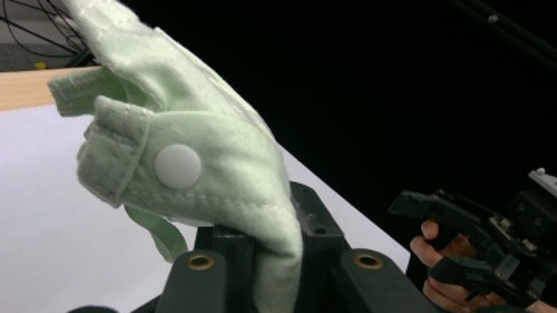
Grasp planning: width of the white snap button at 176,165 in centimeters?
~1.1 centimetres
